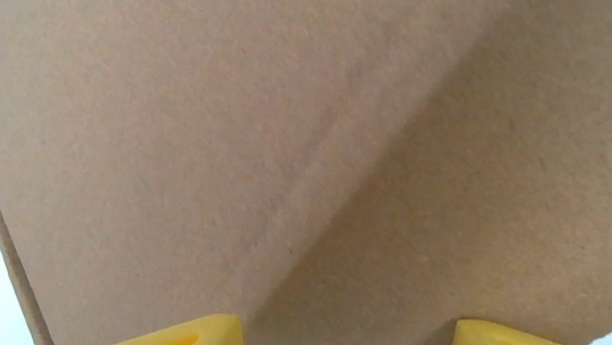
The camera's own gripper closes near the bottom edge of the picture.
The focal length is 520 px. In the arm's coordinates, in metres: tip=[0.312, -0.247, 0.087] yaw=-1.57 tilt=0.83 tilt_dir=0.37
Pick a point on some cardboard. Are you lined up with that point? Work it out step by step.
Cardboard: pixel (355, 110)
Where the gripper would land if it went straight down: (359, 342)
Gap right in the picture ≈ 0.008 m
Gap up in the picture ≈ 0.037 m
Picture right, in the arm's axes = (cos(yaw), sin(yaw)) = (cos(-1.57), sin(-1.57)) = (0.001, -1.000)
Picture up, in the arm's axes = (-sin(yaw), cos(yaw)) = (1.000, 0.001)
Move = gap right · picture right + gap up · picture up = 0.008 · (0.001, -1.000) + 0.037 · (1.000, 0.001) = (0.037, -0.008) m
Goal = tip + move = (0.312, -0.247) + (0.037, -0.008) = (0.349, -0.255) m
Length of the move = √(0.037² + (-0.008)²) = 0.038 m
Lined up (within 0.02 m)? 0.038 ≥ 0.02, so no
